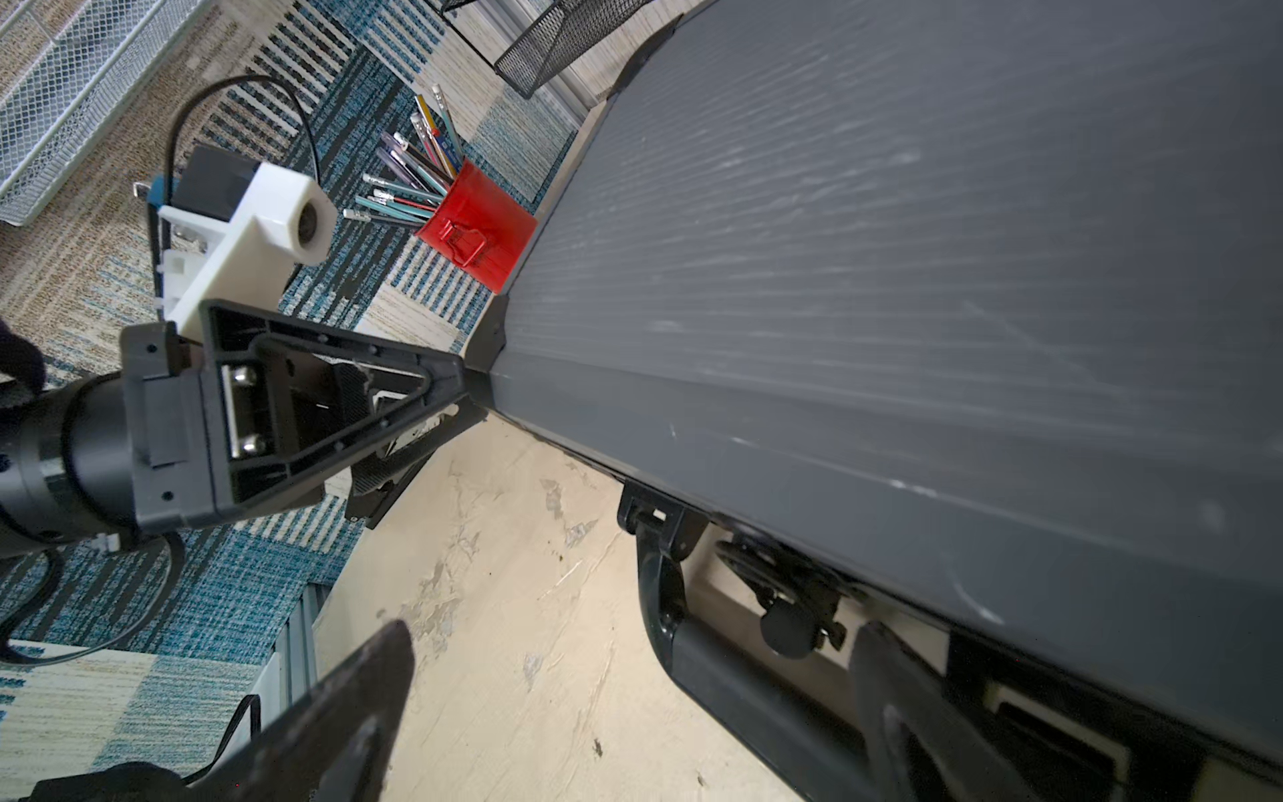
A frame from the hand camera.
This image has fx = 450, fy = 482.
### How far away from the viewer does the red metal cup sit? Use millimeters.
438 mm

